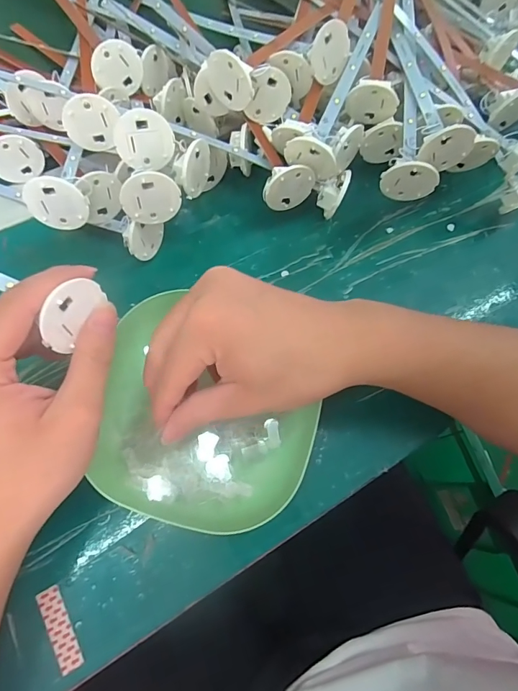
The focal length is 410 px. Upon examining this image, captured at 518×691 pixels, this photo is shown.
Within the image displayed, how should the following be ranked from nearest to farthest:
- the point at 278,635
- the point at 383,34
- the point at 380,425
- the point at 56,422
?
the point at 56,422 → the point at 380,425 → the point at 383,34 → the point at 278,635

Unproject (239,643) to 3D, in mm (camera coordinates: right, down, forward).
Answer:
(-22, 327, 445)

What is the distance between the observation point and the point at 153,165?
0.285m

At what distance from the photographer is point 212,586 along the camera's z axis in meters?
0.246

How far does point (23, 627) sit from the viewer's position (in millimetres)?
228

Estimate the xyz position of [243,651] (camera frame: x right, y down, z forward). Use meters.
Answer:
(-0.017, 0.334, 0.442)

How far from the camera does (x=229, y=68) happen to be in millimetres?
282

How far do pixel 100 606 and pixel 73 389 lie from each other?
138 mm

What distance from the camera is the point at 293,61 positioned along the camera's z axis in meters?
0.306

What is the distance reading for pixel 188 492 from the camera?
251 millimetres

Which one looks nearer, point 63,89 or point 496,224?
point 63,89

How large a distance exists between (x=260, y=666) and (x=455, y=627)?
0.683ft

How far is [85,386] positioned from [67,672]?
16.4 centimetres

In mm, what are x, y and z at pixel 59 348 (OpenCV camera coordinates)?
(-99, 1, 201)

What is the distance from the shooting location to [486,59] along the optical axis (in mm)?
335

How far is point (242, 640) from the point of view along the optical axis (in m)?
0.446

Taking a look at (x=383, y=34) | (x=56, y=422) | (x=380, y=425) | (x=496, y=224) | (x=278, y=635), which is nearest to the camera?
(x=56, y=422)

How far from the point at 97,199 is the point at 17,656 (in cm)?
28.8

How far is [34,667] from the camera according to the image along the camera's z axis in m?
0.222

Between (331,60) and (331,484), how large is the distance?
309 mm

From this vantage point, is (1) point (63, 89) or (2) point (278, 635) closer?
(1) point (63, 89)

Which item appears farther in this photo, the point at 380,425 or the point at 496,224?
the point at 496,224

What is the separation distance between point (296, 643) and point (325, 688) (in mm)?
108
